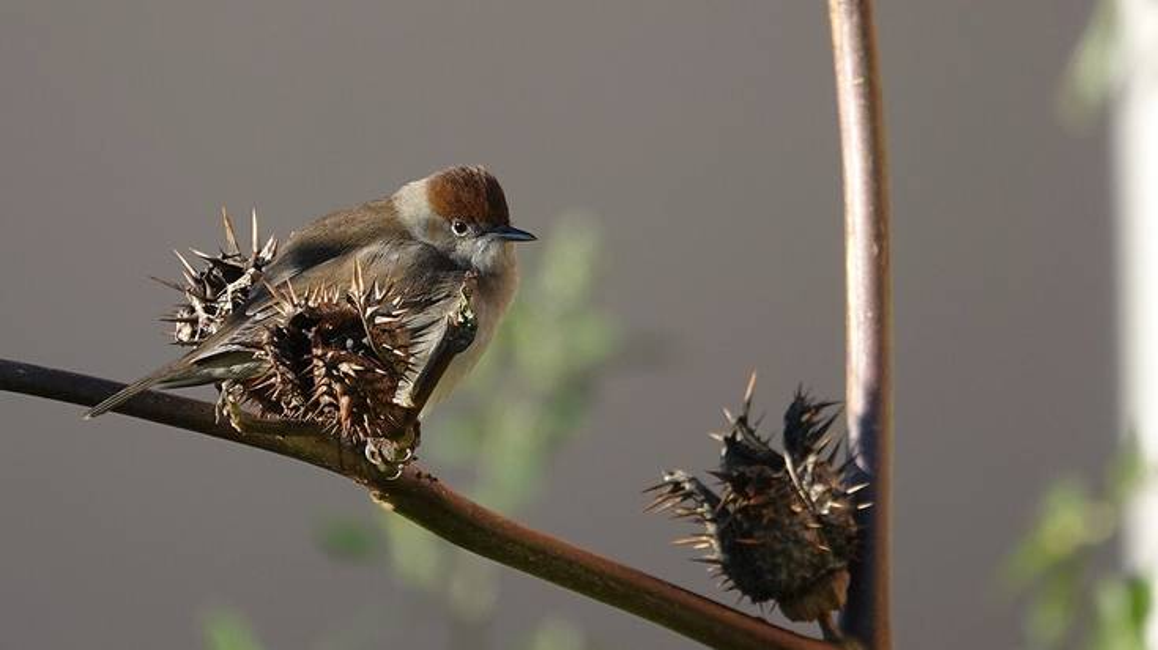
The camera sees the bird near [378, 254] at a depth of 639 millimetres.
Going straight from the bird near [378, 254] to the point at [678, 488] covers 188 millimetres.
Relative to the camera, the point at [1073, 551] sits at a depth of 727 millimetres.
Out of the point at [467, 184] and the point at [678, 488], the one further from the camera is the point at [467, 184].
The distance from the camera to the point at [853, 479] is 458 millimetres.
